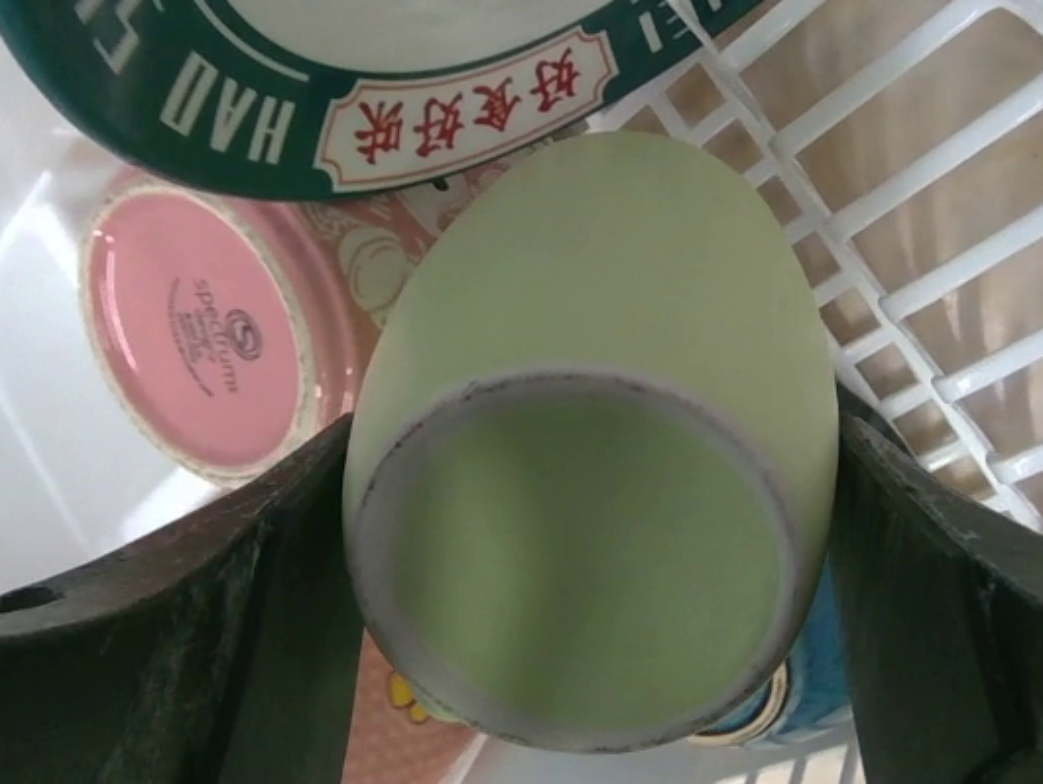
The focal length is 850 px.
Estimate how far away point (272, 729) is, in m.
0.092
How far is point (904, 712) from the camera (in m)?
0.103
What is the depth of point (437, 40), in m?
0.182
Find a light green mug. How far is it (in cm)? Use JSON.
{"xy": [587, 497], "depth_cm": 10.5}
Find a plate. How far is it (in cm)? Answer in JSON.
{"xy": [315, 16], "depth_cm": 14.9}
